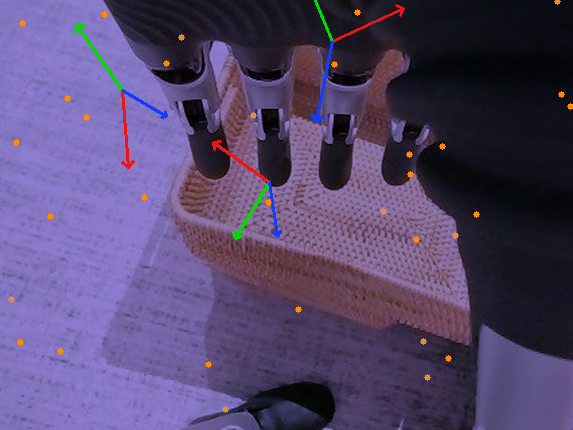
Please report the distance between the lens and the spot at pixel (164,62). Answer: I'd say 11.3 centimeters.
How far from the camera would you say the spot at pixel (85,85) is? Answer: Close to 65.6 centimeters.
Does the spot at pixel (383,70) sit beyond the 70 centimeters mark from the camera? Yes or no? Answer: No.
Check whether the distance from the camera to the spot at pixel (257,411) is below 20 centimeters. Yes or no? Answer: No.
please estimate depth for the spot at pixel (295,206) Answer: Approximately 49.3 centimeters.
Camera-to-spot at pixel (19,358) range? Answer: The spot at pixel (19,358) sits about 49.6 centimeters away.
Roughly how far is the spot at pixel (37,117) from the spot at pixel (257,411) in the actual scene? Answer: Approximately 51.3 centimeters.
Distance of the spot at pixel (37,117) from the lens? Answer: The spot at pixel (37,117) sits about 62.7 centimeters away.
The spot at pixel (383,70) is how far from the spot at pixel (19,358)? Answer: Close to 54.5 centimeters.
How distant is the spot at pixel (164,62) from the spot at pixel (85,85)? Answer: Looks like 62.3 centimeters.
